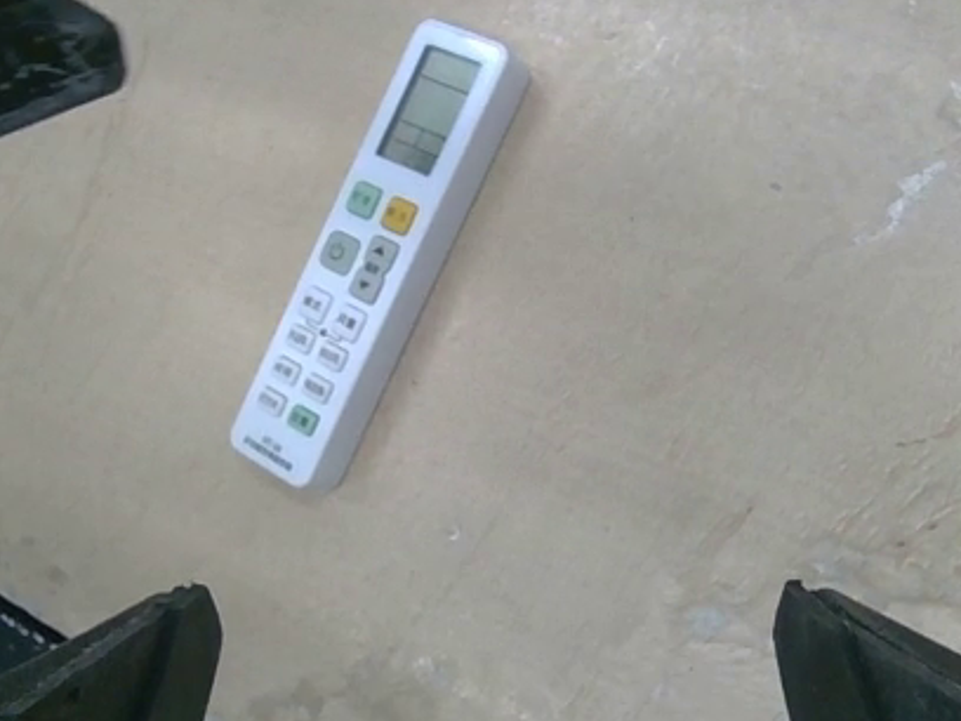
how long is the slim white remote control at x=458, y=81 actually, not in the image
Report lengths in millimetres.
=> 147 mm.
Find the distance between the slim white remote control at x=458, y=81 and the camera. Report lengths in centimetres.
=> That's 30.9 cm.
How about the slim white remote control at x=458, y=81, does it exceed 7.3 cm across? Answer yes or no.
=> no
